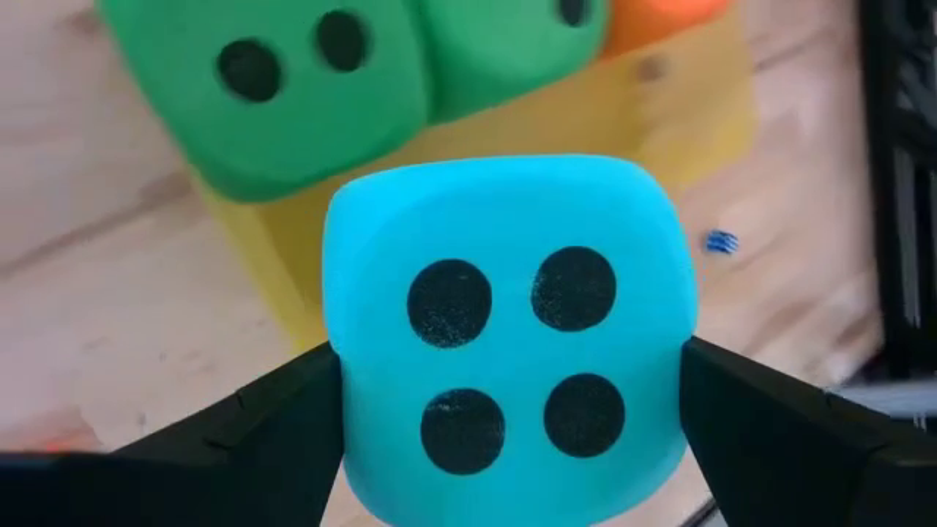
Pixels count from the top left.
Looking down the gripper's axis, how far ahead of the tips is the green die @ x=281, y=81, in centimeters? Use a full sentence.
Ignoring sideways offset, the green die @ x=281, y=81 is ahead of the fingertips along the gripper's pointing direction by 4.6cm.
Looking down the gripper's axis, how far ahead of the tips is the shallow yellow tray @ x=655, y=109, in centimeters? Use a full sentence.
Ignoring sideways offset, the shallow yellow tray @ x=655, y=109 is ahead of the fingertips along the gripper's pointing direction by 22.0cm.
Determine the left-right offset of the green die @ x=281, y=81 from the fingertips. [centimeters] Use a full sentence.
To line the gripper up with the green die @ x=281, y=81, it needs to move 6.4cm left.
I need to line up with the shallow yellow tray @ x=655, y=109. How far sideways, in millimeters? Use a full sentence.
The left/right gap between the gripper fingers and the shallow yellow tray @ x=655, y=109 measures 105mm right.
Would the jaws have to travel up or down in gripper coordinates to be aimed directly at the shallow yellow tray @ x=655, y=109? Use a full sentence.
To aim directly at the shallow yellow tray @ x=655, y=109, the end effector must shift, in its own frame, up.
